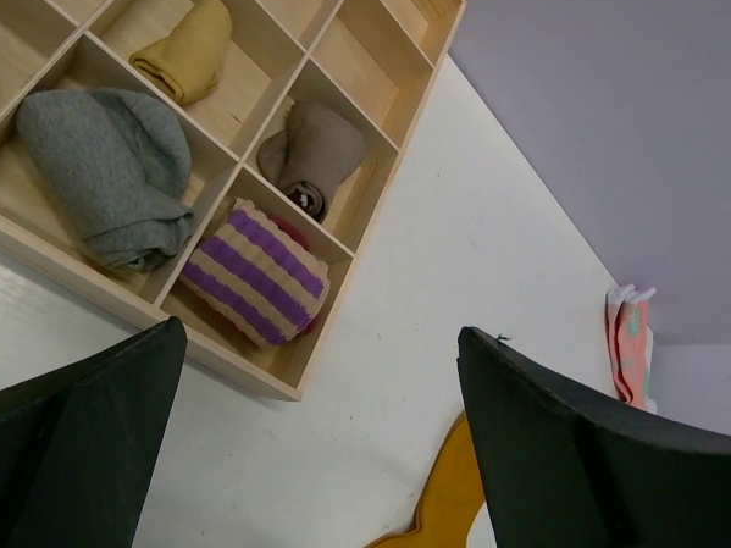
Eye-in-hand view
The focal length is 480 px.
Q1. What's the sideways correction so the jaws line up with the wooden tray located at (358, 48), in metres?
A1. Probably 0.019 meters right.

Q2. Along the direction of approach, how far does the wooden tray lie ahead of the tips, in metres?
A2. 0.372 meters along the approach axis.

